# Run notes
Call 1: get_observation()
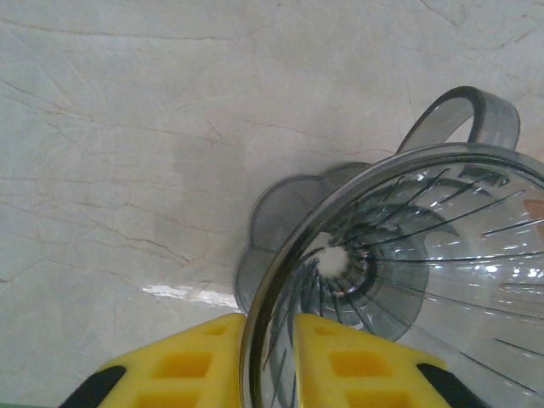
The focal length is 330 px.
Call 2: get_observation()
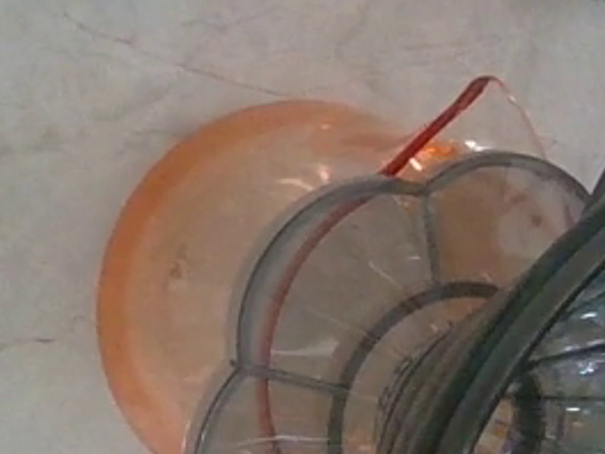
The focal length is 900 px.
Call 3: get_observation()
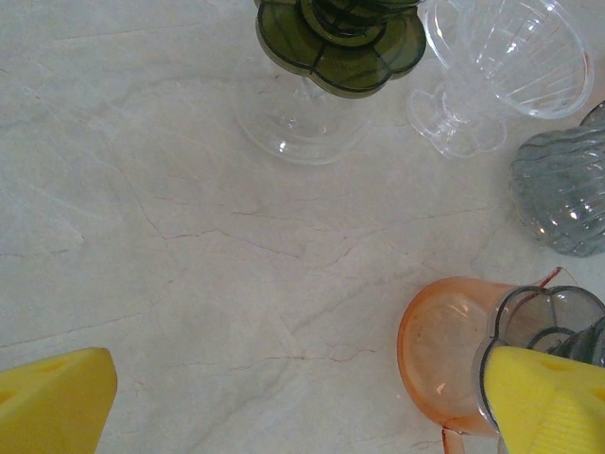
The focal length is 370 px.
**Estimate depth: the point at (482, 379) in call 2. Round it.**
8 centimetres

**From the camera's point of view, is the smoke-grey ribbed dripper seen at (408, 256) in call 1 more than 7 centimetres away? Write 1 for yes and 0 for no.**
1

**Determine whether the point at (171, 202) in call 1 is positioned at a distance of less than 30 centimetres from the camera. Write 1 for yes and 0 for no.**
1

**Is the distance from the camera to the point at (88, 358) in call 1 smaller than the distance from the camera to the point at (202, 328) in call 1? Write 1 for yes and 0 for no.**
0

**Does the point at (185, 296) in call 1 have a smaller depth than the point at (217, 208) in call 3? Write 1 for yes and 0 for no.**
1

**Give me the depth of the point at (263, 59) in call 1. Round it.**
15 centimetres

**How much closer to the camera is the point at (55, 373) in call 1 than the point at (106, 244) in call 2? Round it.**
8 centimetres

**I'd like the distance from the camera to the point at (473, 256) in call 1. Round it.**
11 centimetres

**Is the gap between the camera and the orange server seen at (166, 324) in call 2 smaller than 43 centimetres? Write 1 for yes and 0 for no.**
1

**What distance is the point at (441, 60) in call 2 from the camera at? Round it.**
26 centimetres

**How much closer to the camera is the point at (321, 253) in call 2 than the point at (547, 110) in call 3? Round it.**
9 centimetres

